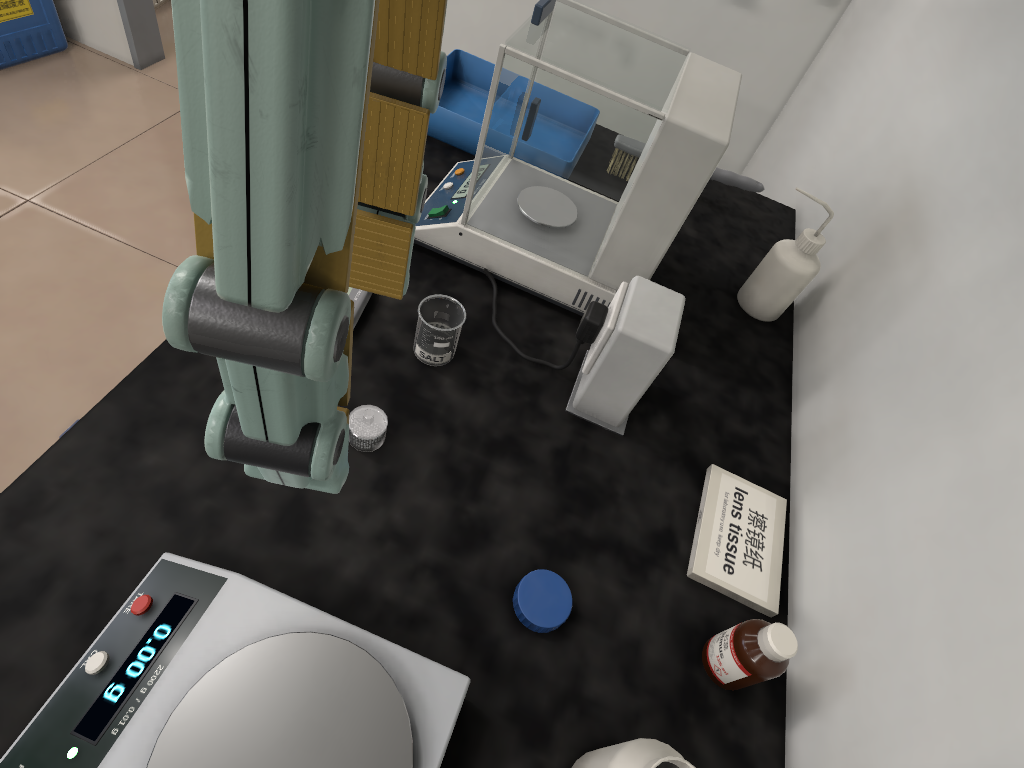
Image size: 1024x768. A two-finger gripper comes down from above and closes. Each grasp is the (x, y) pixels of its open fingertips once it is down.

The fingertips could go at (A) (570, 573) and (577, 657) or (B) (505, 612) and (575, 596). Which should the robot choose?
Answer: B

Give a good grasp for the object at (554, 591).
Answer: [[513, 572], [568, 633]]

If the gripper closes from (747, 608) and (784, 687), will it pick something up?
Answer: Yes

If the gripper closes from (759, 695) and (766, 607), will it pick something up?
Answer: Yes

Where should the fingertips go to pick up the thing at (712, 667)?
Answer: [[737, 616], [785, 681]]

